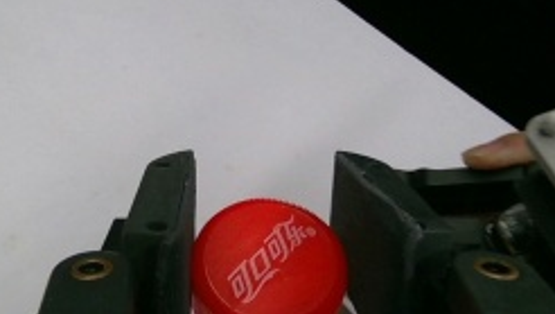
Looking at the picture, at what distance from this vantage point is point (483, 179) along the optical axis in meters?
0.185

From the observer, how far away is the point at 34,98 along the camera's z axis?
32.9 cm

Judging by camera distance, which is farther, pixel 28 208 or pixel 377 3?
pixel 377 3

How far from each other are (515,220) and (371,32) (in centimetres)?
34.6

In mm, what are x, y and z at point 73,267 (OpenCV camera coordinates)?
(-31, 17, 71)

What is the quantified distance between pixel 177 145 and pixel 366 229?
26.8 centimetres

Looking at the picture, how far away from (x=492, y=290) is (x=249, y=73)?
1.156 feet

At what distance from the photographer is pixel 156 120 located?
1.162 feet

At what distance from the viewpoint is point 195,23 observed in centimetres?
42.1

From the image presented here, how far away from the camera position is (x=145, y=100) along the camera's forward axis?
1.183ft

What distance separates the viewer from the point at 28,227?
0.279 meters

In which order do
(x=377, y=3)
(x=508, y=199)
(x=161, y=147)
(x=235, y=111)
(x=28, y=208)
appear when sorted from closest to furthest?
(x=508, y=199) < (x=28, y=208) < (x=161, y=147) < (x=235, y=111) < (x=377, y=3)

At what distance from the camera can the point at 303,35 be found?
0.459 metres

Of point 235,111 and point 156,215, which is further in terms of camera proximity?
point 235,111

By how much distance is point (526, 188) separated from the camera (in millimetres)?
154

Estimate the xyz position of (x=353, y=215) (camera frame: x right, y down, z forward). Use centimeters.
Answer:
(1.5, 1.2, 10.1)

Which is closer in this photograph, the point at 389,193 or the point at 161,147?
the point at 389,193

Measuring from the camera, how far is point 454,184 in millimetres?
186

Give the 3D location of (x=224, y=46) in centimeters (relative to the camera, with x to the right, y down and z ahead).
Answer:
(-4.6, -9.3, 41.8)

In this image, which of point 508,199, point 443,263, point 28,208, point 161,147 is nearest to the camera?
point 443,263

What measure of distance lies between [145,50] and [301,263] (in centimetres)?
33.1

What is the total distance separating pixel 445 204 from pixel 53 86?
0.908 ft

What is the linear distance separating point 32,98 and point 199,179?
0.424 feet
